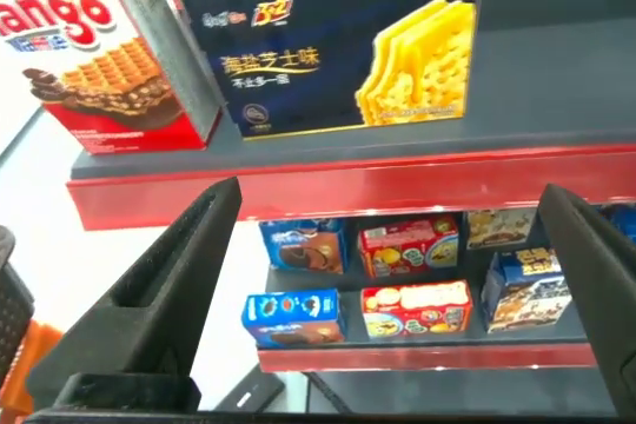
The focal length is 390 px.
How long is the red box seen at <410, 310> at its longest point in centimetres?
It's about 14.7 centimetres long.
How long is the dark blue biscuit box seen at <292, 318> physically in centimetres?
That's around 13.6 centimetres.
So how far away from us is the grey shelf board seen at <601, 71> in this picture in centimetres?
28.6 centimetres, roughly.
